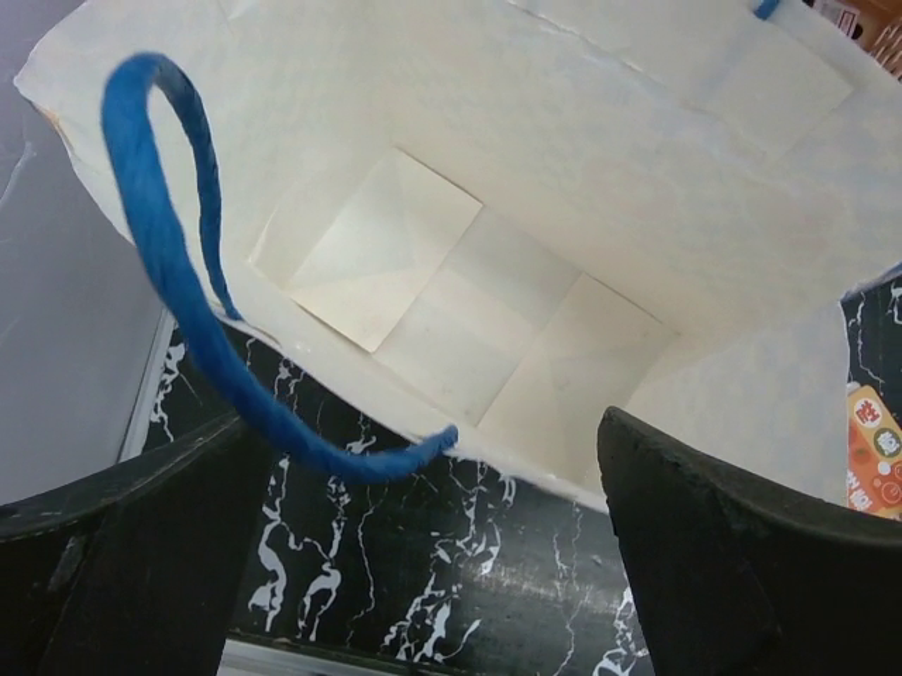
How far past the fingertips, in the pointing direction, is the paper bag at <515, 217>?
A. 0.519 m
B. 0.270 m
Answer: B
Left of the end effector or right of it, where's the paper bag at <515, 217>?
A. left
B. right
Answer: B
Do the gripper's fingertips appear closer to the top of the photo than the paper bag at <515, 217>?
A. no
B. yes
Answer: A
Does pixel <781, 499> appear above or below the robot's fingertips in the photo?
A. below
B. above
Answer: A
